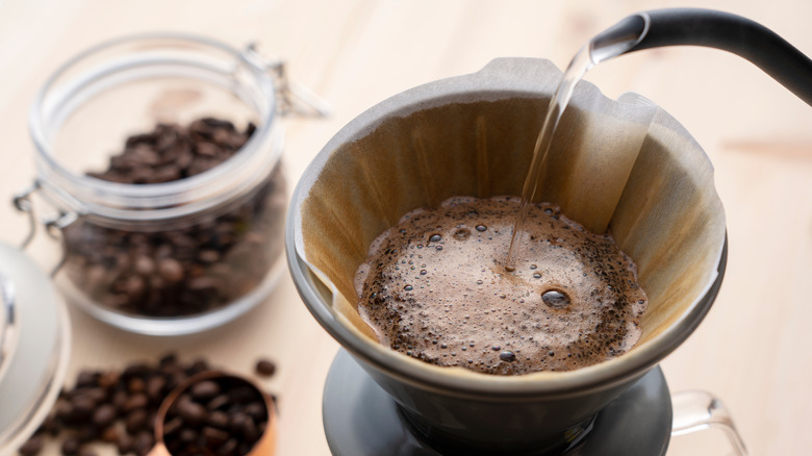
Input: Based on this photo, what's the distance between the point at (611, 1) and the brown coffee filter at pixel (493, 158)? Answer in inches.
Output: 9.4 in
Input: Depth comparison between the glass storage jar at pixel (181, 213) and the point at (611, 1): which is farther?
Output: the point at (611, 1)
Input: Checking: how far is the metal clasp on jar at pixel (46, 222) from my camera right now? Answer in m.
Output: 0.460 m
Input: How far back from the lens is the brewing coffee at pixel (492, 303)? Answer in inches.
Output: 12.9 in
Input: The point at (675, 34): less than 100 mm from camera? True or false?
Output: false
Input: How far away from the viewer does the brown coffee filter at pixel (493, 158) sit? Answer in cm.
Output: 34.6 cm
